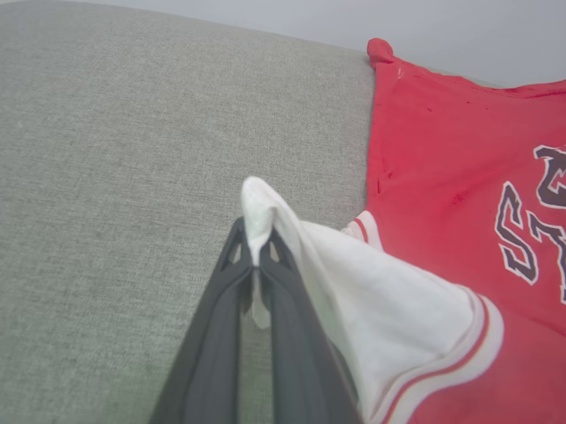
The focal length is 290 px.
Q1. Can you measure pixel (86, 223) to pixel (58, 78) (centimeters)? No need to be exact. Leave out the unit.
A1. 15

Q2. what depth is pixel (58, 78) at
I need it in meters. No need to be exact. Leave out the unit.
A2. 0.21

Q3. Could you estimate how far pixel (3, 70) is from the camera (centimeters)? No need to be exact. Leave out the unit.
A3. 21

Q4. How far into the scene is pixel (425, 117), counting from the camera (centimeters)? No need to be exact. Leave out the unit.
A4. 27

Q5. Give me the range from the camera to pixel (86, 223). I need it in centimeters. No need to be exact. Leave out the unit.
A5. 15

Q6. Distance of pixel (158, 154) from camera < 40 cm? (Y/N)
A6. Y

